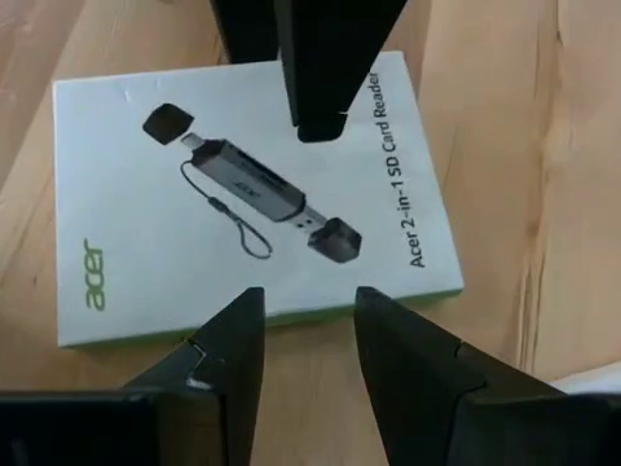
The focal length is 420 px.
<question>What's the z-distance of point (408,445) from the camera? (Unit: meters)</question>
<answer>Roughly 0.074 meters</answer>
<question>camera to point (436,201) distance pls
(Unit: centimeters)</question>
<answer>Roughly 13.4 centimeters</answer>
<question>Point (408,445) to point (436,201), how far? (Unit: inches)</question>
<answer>Roughly 3.1 inches</answer>
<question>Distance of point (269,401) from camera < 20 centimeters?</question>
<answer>Yes</answer>
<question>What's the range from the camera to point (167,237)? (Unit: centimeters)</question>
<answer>Roughly 11.9 centimeters</answer>
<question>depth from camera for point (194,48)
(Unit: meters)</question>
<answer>Roughly 0.159 meters</answer>
